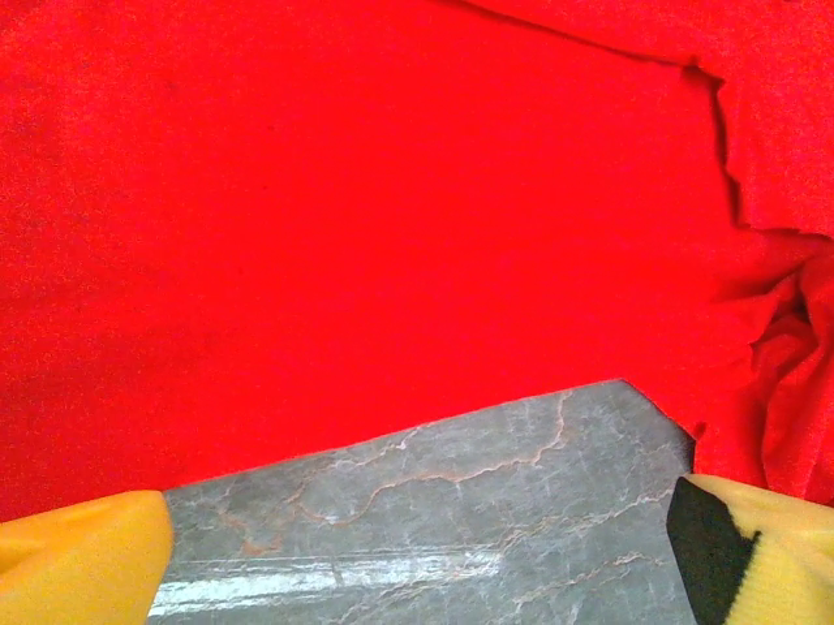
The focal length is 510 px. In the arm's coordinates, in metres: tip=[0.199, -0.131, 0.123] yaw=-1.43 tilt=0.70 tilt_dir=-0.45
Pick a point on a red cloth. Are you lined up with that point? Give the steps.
Red cloth: pixel (302, 227)
Where the gripper would land if lowered straight down: (293, 436)
Offset right in the picture: about 0.000 m
Offset up in the picture: about 0.080 m
Picture right, in the arm's axes = (cos(yaw), sin(yaw)) = (cos(-1.43), sin(-1.43)) = (0.140, -0.990)
Picture up, in the arm's axes = (-sin(yaw), cos(yaw)) = (0.990, 0.140)
Move = offset right * picture right + offset up * picture up = 0.000 * (0.140, -0.990) + 0.080 * (0.990, 0.140) = (0.079, 0.011) m
Goal = tip + move = (0.199, -0.131) + (0.079, 0.011) = (0.278, -0.120) m
Distance to move = sqrt(0.079^2 + 0.011^2) = 0.080 m
Lined up (within 0.02 m)? 0.080 >= 0.02, so no
